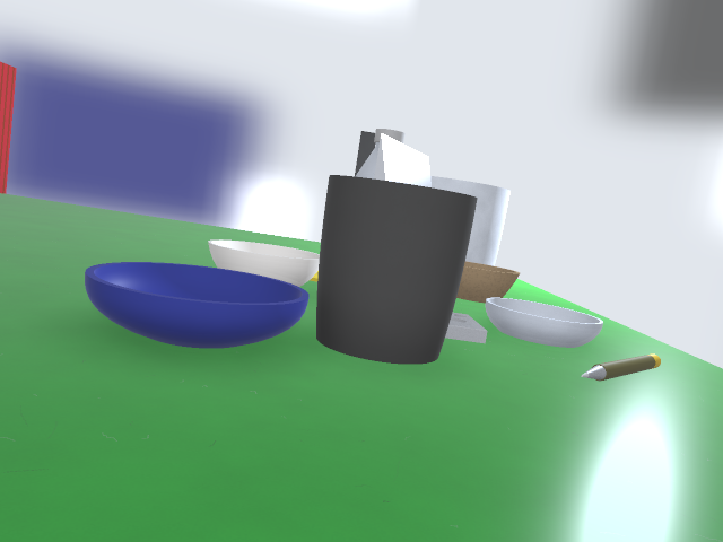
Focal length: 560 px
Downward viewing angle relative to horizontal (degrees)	6
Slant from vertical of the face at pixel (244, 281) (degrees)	8
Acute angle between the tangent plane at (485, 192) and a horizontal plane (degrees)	90
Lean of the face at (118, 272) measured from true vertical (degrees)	7
